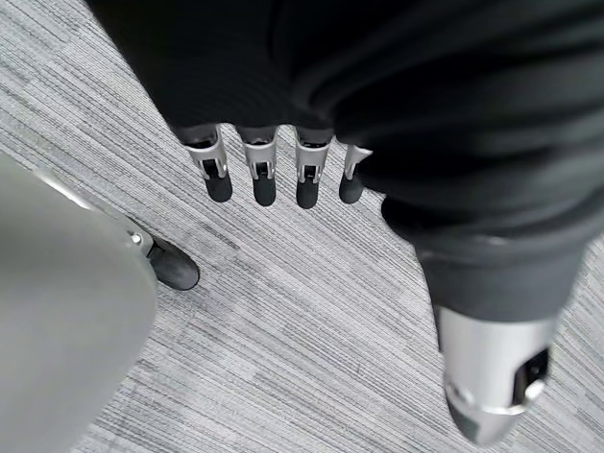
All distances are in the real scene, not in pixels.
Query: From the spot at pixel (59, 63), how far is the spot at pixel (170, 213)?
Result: 31.3 centimeters.
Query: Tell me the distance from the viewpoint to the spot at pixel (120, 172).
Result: 55.2 centimeters.
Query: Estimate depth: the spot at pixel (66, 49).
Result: 54.3 centimeters.
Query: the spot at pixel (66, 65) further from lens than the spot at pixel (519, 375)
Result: Yep.
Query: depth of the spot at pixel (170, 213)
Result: 55.7 centimeters.
